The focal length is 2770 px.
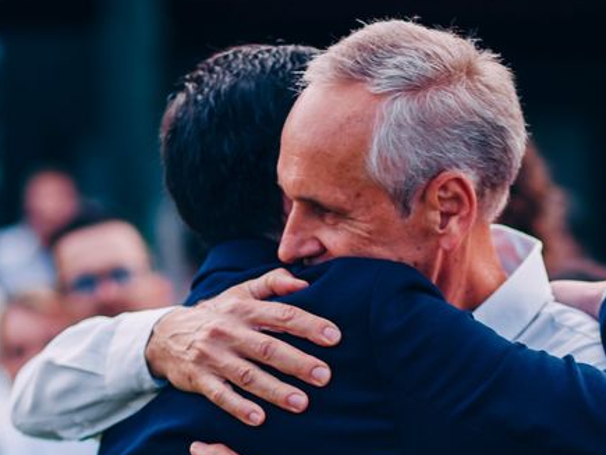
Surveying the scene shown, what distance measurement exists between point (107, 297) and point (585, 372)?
444 centimetres

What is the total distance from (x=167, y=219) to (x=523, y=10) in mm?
2962

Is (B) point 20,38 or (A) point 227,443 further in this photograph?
(B) point 20,38

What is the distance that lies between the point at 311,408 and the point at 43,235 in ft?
41.7

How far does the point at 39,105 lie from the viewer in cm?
2103

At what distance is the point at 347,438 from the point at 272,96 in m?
0.85

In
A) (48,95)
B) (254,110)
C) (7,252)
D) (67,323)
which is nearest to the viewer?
(254,110)

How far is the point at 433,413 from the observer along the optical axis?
12.1ft

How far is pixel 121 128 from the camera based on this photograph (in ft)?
44.2

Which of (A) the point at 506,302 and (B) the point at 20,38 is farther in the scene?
(B) the point at 20,38

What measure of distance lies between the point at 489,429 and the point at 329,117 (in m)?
0.53

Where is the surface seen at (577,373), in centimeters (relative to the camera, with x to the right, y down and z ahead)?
(37, 20, 375)

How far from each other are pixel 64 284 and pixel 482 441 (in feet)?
15.8

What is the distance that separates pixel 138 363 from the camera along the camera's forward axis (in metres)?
4.23

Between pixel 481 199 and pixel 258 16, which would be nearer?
pixel 481 199

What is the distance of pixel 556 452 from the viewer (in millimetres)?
3668

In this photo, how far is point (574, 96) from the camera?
19928mm

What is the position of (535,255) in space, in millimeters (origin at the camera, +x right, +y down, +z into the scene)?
(363, 43, 4319)

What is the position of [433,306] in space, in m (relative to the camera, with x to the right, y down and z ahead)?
(0.18, 0.11, 3.73)

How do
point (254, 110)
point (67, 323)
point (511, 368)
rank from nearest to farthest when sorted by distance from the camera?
point (511, 368)
point (254, 110)
point (67, 323)

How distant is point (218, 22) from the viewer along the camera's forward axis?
750 inches

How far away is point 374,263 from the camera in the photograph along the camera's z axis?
12.6 ft

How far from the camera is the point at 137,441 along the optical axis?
407cm
